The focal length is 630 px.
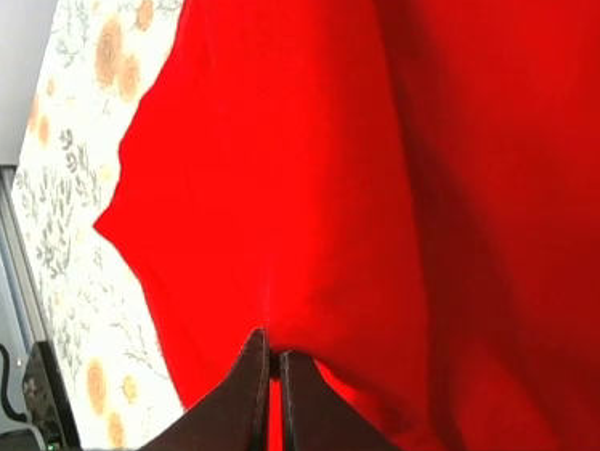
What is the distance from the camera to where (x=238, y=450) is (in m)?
0.077

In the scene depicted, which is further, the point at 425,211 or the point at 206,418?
the point at 425,211

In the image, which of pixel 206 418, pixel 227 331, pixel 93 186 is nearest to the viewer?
pixel 206 418

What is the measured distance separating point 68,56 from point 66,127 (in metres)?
0.052

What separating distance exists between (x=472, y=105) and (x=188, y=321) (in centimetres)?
16.7

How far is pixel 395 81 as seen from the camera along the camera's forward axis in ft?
0.649

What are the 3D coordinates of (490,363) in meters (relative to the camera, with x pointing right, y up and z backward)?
(0.053, -0.038, -0.174)

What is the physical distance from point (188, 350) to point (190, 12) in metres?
0.161

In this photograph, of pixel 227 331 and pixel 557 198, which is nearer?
pixel 557 198

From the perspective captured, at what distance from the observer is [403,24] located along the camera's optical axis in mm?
195

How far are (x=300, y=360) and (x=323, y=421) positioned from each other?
0.031 m

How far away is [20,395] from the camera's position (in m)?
0.571

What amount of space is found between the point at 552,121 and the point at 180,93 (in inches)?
7.92

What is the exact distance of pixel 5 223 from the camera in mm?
624

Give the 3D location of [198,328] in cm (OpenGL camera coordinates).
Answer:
(-4.6, -4.6, -28.2)

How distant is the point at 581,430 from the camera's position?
0.505 ft

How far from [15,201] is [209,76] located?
1.204 feet

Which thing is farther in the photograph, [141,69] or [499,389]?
[141,69]

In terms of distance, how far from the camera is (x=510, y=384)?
0.169 meters

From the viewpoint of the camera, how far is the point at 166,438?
82 mm

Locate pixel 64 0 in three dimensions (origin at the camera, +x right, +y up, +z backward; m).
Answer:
(-0.177, 0.169, -0.478)

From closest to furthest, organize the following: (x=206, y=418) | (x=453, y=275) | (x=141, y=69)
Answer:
1. (x=206, y=418)
2. (x=453, y=275)
3. (x=141, y=69)

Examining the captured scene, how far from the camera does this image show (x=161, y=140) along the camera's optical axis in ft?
1.069
